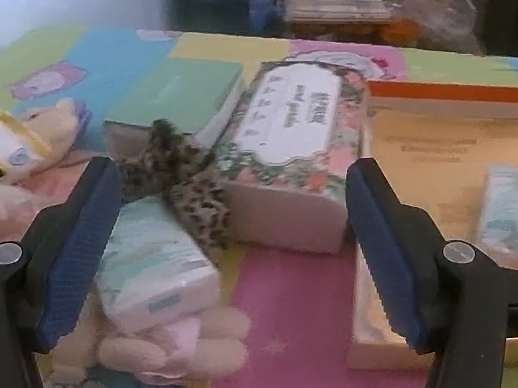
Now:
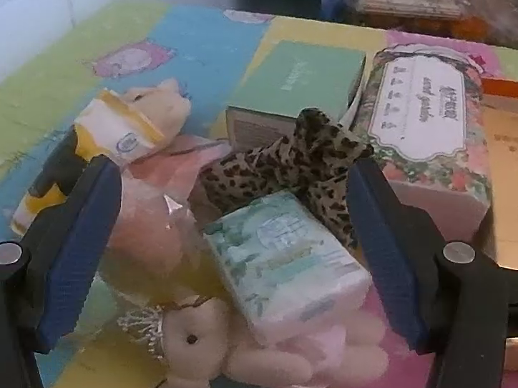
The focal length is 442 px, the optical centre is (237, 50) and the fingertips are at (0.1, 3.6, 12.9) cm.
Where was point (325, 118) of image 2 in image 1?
[171, 127]
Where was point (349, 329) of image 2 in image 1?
[205, 322]
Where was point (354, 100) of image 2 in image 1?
[223, 109]
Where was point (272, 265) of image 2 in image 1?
[125, 261]
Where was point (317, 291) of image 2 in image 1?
[162, 285]
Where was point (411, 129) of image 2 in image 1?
[272, 135]
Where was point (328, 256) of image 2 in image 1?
[178, 253]
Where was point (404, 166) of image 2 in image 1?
[259, 171]
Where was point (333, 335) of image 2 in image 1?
[187, 326]
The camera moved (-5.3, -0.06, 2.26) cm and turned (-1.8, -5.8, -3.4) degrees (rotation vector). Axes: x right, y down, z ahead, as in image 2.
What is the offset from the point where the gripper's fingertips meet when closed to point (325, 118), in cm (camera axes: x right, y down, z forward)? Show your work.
Match in image 1: (171, 127)
Lens distortion: small
Without the rotation = (171, 127) rotated by (1.8, 5.8, 3.4) degrees = (212, 109)
Disparity in x = 212 − 325 = -113 px
Pixels from centre = 212 − 237 = -25 px
Depth = (focal length × move right − pixels from centre × move ahead) / disparity = (442 × (-5.3) − (-25) × 2.26) / (-113) = (-2342.6 − (-56.5)) / (-113) = -2286.1 / (-113) = 20.2 cm
Right of the camera = (x − centre x) × depth / focal length = (325 − 237) × 20.2 / 442 = 4.0 cm
Down from the camera = (y − centre y) × depth / focal length = (118 − 50) × 20.2 / 442 = 3.1 cm
From the fingertips = (right, down, depth) − fingertips = (4.0, 3.1, 20.2) − (0.1, 3.6, 12.9) = (3.9, -0.5, 7.3) cm
Would closing now pinch that exact spot? no
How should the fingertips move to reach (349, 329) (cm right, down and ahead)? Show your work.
Match in image 1: (205, 322)
Lens distortion: too large to triangulate
Depth by eye ≈ 16.6 cm
Right of the camera ≈ 5.1 cm
Down from the camera ≈ 12.6 cm
From the fingertips = (right, down, depth) − fingertips = (5.1, 12.6, 16.6) − (0.1, 3.6, 12.9) = (5.0, 9.0, 3.7) cm
Would closing now pinch that exact spot? no
